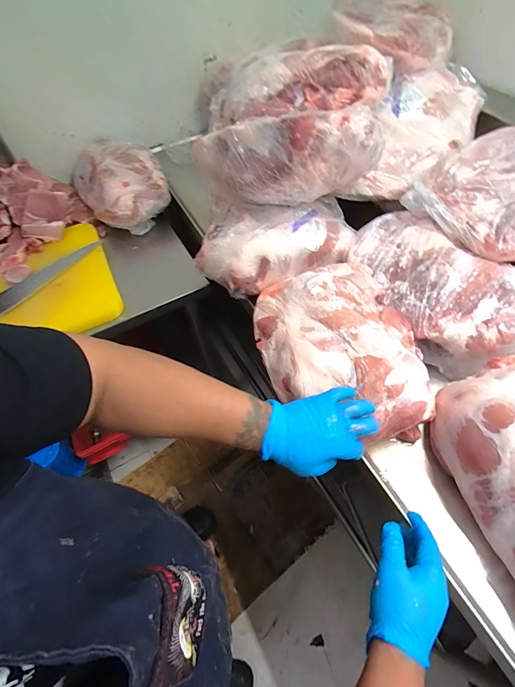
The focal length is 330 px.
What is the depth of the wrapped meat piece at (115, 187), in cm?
92.2
